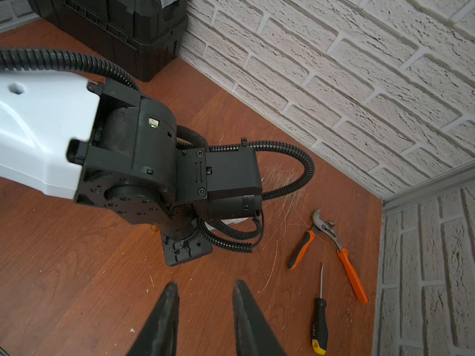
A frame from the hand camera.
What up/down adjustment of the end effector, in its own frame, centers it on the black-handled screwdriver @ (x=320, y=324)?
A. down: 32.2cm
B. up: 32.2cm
A.
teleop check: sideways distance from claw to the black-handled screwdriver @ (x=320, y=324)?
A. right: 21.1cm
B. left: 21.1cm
A.
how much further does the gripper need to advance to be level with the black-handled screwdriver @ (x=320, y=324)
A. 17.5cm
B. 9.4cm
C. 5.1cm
A.
